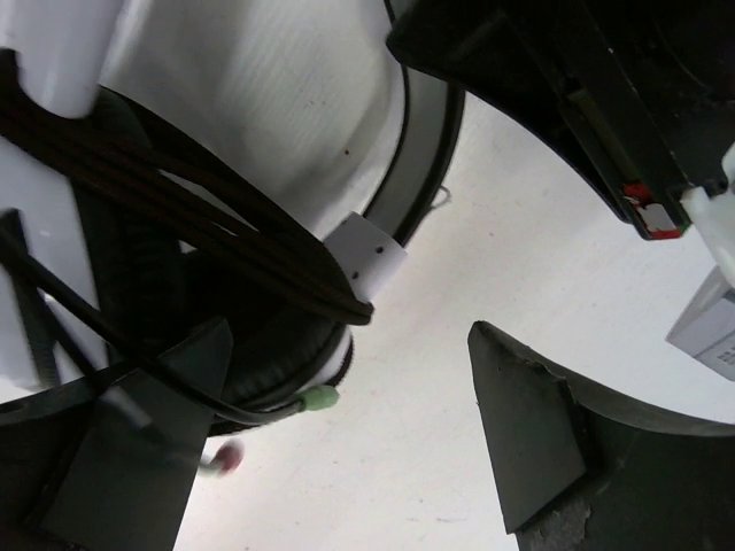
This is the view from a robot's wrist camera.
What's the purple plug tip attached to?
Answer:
It's green, on a black cable.
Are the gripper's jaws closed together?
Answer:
No, they're apart.
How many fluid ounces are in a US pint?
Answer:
A US pint is 16 US fluid ounces.
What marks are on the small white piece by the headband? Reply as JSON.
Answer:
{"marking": "two dark dots"}
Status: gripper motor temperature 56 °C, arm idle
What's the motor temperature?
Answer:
56 °C
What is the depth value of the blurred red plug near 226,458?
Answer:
33.4 cm.
